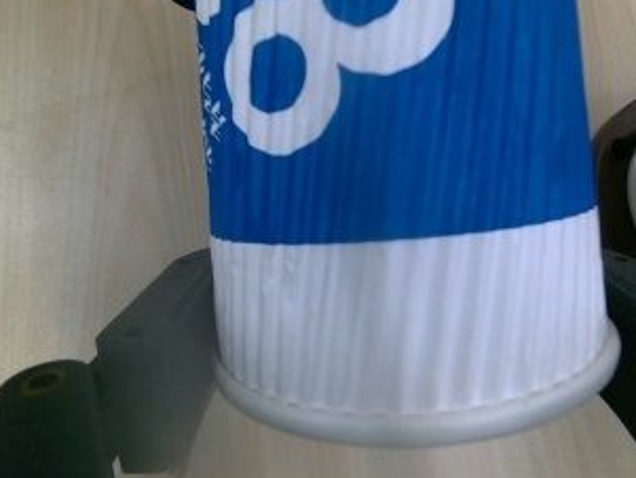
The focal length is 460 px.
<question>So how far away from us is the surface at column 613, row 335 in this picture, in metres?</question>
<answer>0.072 m.</answer>
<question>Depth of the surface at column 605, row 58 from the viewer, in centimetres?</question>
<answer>19.5 cm.</answer>
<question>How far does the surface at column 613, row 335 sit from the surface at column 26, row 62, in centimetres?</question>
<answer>21.1 cm.</answer>
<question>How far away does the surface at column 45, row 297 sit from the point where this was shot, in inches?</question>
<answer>6.5 in.</answer>
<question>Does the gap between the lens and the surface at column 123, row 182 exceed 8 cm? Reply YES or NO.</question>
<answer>YES.</answer>
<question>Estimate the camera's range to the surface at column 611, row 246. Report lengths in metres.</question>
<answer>0.165 m.</answer>
